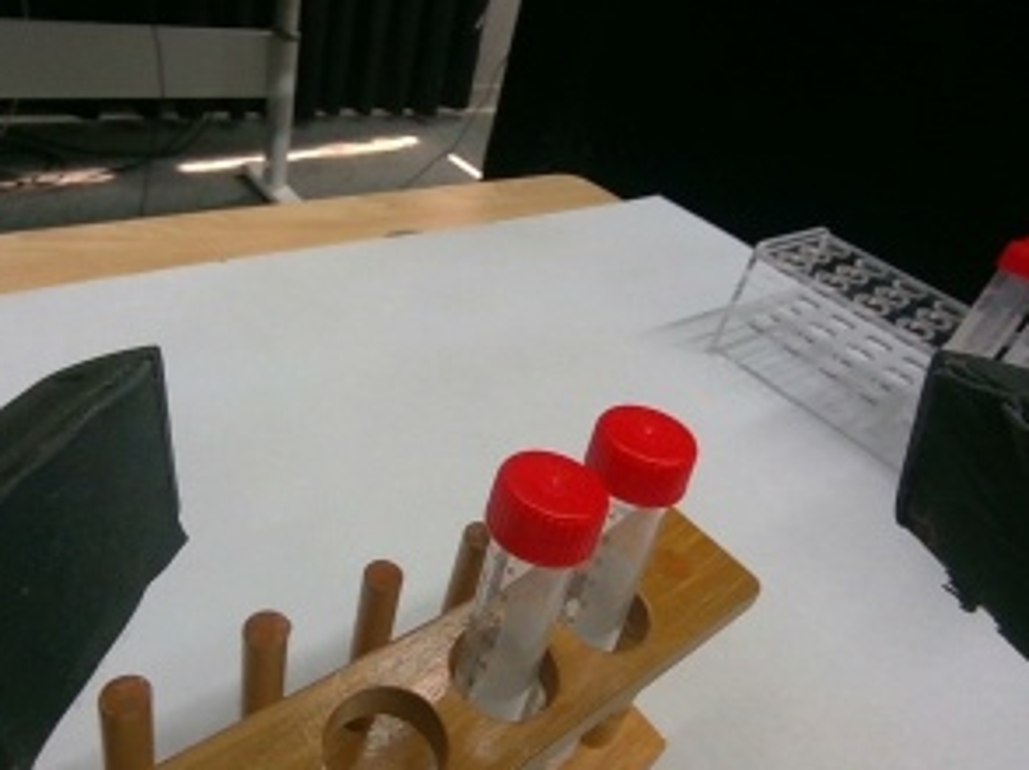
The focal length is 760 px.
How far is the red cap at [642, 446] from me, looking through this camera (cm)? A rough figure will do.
15 centimetres
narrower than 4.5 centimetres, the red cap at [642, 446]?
Yes
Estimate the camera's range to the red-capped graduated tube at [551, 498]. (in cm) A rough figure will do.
13 centimetres
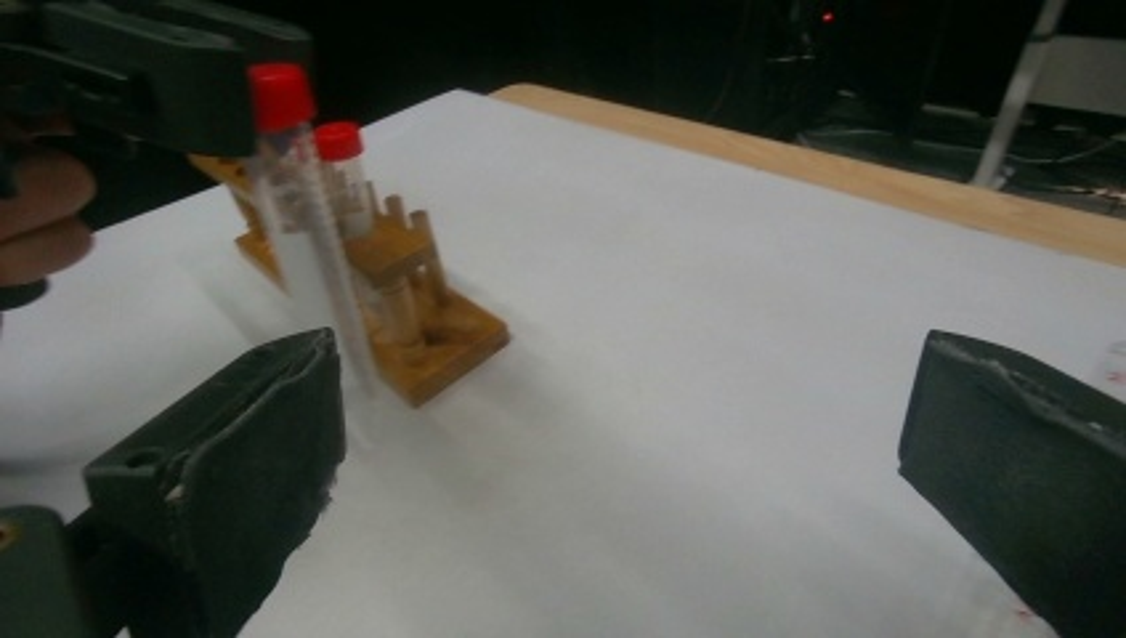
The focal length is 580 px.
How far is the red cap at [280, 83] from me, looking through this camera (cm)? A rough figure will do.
13 centimetres
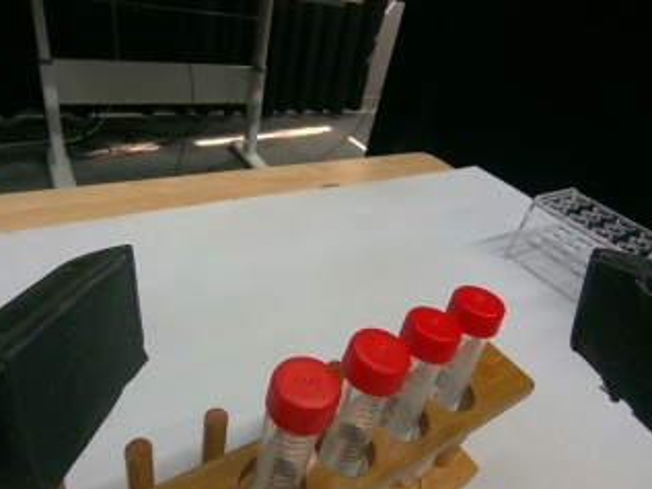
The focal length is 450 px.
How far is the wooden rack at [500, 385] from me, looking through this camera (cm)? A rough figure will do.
20 centimetres
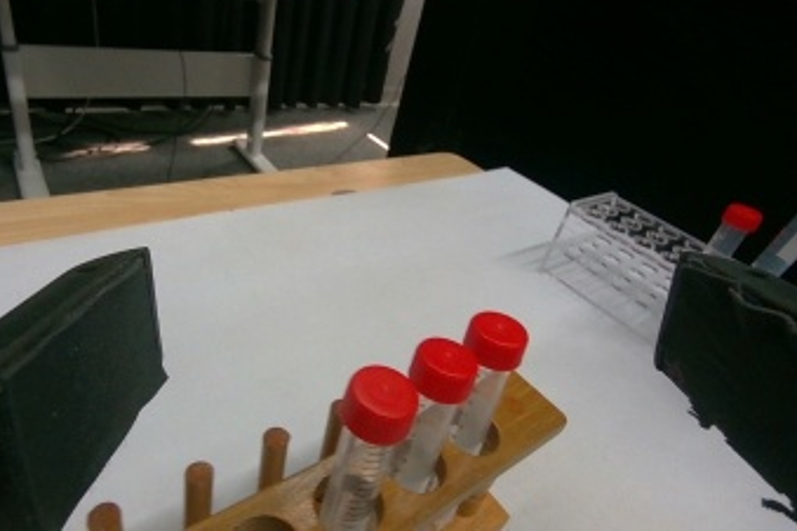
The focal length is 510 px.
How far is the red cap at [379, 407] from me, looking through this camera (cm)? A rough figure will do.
14 centimetres
